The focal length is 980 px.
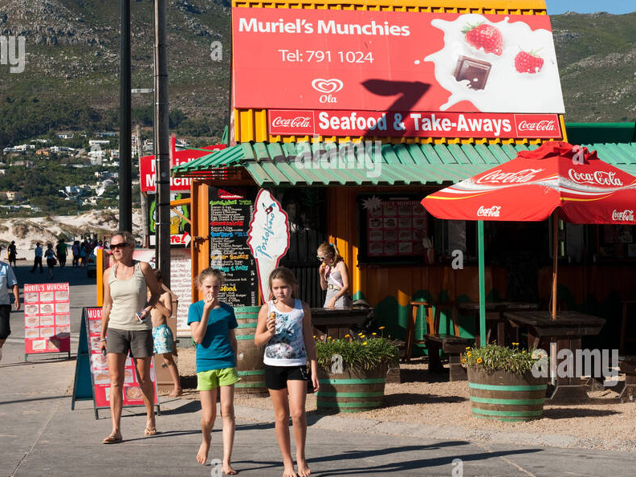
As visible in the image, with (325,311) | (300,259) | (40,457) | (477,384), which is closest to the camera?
(40,457)

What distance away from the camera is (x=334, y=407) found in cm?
1036

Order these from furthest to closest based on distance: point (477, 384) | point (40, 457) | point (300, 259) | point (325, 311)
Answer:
point (300, 259) > point (325, 311) > point (477, 384) > point (40, 457)

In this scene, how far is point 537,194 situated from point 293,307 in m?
3.85

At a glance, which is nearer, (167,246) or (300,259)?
(167,246)

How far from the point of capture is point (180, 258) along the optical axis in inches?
676

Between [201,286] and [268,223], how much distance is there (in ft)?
20.8

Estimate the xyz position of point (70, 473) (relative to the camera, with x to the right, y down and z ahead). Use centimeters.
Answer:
(-189, 179, 760)

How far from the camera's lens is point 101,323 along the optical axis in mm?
9404

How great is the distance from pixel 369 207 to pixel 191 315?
23.4 ft

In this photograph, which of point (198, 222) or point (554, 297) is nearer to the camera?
point (554, 297)

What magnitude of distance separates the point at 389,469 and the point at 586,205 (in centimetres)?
404

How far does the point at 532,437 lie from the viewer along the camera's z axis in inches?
354

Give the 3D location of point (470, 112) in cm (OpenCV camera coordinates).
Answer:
(242, -199, 1538)

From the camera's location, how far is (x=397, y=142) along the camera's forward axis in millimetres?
15043

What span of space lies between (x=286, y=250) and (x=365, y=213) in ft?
4.97

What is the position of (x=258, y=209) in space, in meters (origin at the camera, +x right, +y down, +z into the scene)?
(-0.84, -0.42, 13.88)

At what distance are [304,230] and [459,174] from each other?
264 centimetres

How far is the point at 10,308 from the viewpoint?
14715mm

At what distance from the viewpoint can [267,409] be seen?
34.7ft

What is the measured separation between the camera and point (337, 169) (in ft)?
45.8

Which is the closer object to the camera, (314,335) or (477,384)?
(477,384)

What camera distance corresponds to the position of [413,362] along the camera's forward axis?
14.3 m
